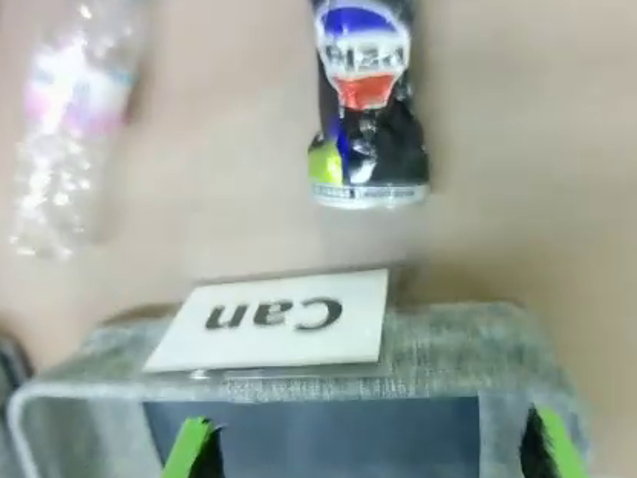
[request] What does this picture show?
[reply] It shows a dented Pepsi can and a clear plastic bottle on a beige surface, near a grey fabric bin with a label reading "Can".
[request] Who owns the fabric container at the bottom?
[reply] The photo can't tell me who owns it.
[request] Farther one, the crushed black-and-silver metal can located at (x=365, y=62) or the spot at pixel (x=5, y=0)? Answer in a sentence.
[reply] The spot at pixel (x=5, y=0) is farther.
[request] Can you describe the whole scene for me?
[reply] A dark, dented Pepsi can lies on a plain beige surface, with a blurry clear plastic bottle to its left. Below them is a grey fabric bin with a white "Can" label that appears upside down. Green and black gripper parts show along the bottom edge.
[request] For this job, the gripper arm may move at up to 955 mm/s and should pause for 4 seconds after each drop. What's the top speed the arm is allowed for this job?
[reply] The arm may move at up to 955 mm/s.
